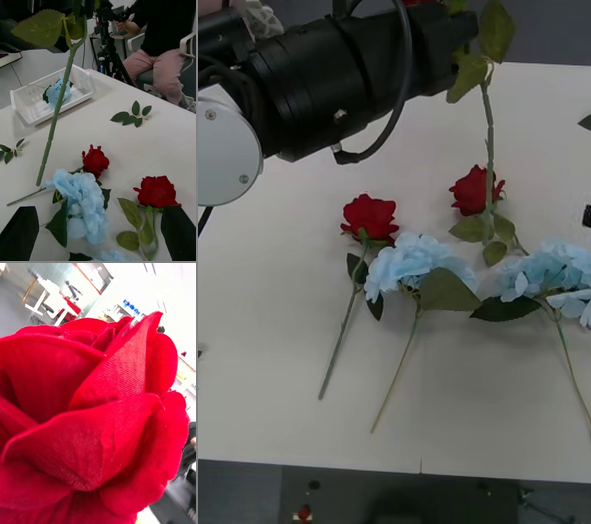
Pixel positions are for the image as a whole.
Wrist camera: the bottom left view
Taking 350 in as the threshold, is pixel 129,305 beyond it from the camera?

nope

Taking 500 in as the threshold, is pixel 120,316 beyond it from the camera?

nope

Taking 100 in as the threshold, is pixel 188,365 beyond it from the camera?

yep

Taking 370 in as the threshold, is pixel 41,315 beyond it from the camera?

nope

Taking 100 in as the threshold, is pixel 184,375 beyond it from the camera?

yep

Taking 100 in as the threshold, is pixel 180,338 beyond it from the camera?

yep

